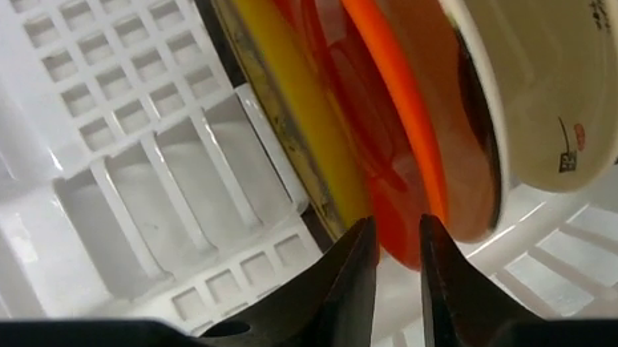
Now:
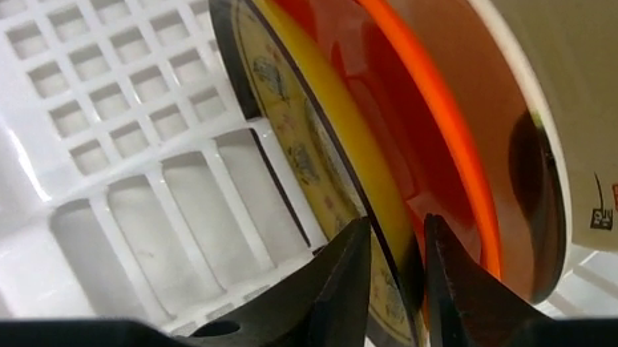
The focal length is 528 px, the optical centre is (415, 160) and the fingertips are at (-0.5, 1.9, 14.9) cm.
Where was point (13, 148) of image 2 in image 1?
[31, 133]
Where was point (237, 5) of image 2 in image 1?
out of view
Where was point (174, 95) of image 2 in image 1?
[172, 74]
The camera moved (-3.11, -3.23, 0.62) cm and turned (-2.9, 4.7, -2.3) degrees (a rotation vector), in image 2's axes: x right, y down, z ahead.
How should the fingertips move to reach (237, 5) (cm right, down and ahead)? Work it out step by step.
Match in image 1: out of view, so can't triangulate
Estimated depth ≈ 17.3 cm
Right of the camera = (x - centre x) × depth / focal length = (237 - 415) × 17.3 / 528 = -5.8 cm
Down from the camera = (y - centre y) × depth / focal length = (5 - 160) × 17.3 / 528 = -5.1 cm
From the fingertips = (right, down, depth) - fingertips = (-5.8, -5.1, 17.3) - (-0.5, 1.9, 14.9) = (-5.3, -7.0, 2.4) cm
Between the fingers? no
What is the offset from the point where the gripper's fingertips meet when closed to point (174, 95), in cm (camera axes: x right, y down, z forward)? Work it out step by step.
Match in image 1: (172, 74)
Lens distortion: small
With the camera's turn undone = (172, 74) rotated by (2.9, -4.7, 2.3) degrees = (119, 31)
Parallax in y = 31 - 95 = -64 px
Pixels from centre = 31 - 160 = -129 px
Depth = (focal length × move down - pixels from centre × move ahead) / parallax = (528 × (-3.23) - (-129) × 0.62) / (-64) = (-1705.44 - (-79.98)) / (-64) = -1625.46 / (-64) = 25.4 cm
Right of the camera ≈ -11.8 cm
Down from the camera ≈ -3.2 cm
From the fingertips = (right, down, depth) - fingertips = (-11.8, -3.2, 25.4) - (-0.5, 1.9, 14.9) = (-11.3, -5.1, 10.5) cm
Between the fingers? no
